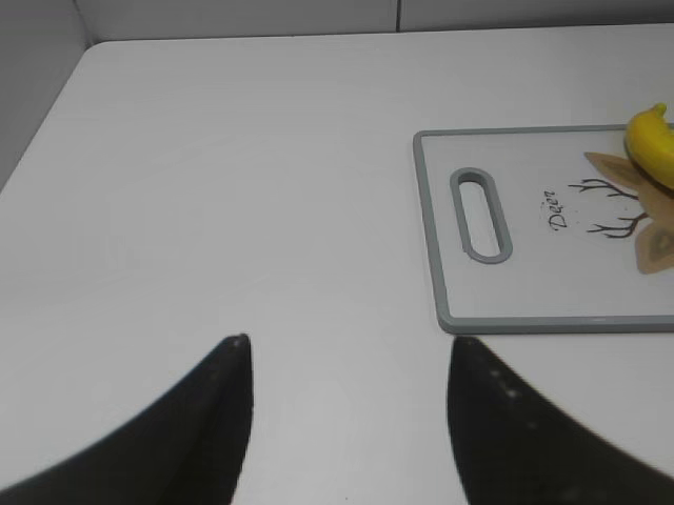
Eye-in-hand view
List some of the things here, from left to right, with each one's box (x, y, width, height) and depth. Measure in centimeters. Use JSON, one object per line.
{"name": "white cutting board", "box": [415, 126, 259, 208], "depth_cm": 40.6}
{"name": "yellow banana", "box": [626, 103, 48, 86], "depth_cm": 46.3}

